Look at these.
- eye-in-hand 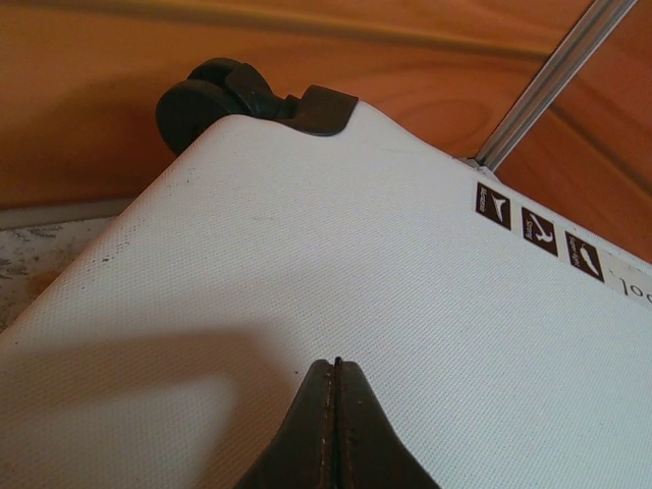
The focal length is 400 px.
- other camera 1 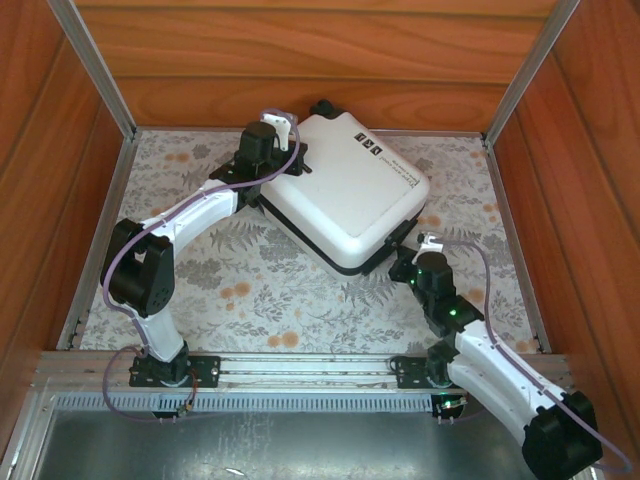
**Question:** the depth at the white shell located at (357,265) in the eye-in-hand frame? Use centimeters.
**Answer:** The white shell located at (357,265) in the eye-in-hand frame has a depth from the camera of 16.7 centimeters.

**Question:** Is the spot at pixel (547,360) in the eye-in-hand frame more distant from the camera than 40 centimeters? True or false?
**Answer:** false

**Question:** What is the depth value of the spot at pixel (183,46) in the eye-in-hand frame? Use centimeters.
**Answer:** By my estimate, the spot at pixel (183,46) in the eye-in-hand frame is 33.4 centimeters from the camera.

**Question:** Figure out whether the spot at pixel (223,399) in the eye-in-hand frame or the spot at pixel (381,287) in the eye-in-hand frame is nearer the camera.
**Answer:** Checking the spot at pixel (381,287) in the eye-in-hand frame against the spot at pixel (223,399) in the eye-in-hand frame, the one with less depth is the spot at pixel (223,399) in the eye-in-hand frame.

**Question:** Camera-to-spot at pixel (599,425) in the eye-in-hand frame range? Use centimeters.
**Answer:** Measured from the camera, the spot at pixel (599,425) in the eye-in-hand frame is 16.1 centimeters away.

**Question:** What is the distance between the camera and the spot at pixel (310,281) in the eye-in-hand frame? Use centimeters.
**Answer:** By my estimate, the spot at pixel (310,281) in the eye-in-hand frame is 15.4 centimeters from the camera.

